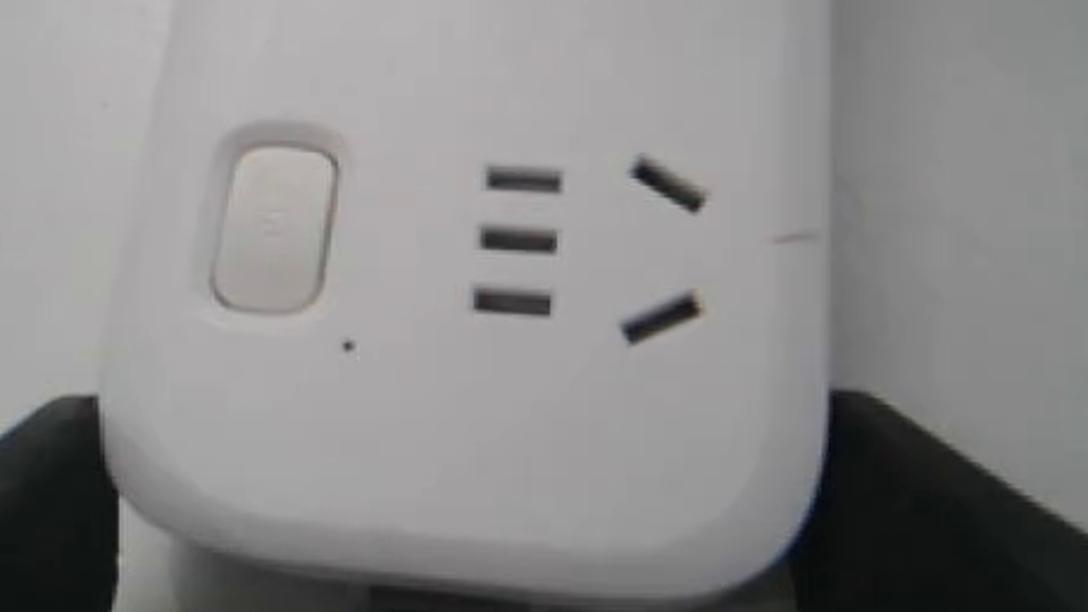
Operator: longest dimension the switch @ (272, 248)
(Unit: centimeters) Just the number.
Robot: 1.7
Operator: Any idea how wide the switch @ (272, 248) is? (Unit: centimeters) Just the number.
Robot: 1.1
